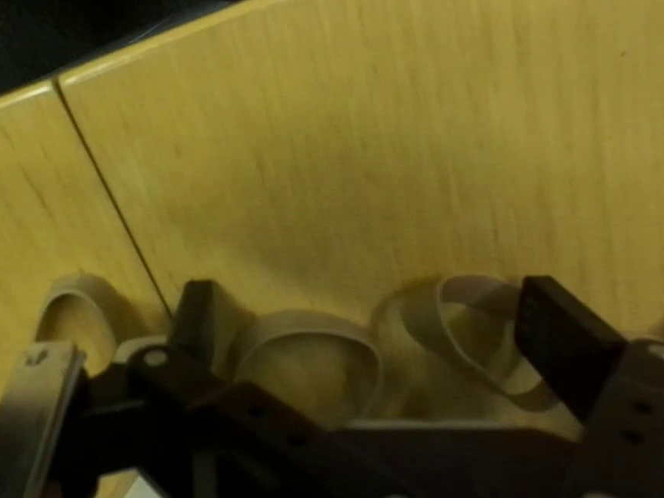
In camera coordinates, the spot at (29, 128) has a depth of 12.7 cm.
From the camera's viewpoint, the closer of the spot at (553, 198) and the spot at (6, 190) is the spot at (6, 190).
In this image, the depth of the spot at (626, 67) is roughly 15.0 cm.
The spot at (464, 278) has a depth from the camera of 16.6 cm.
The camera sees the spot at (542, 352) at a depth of 15.9 cm.
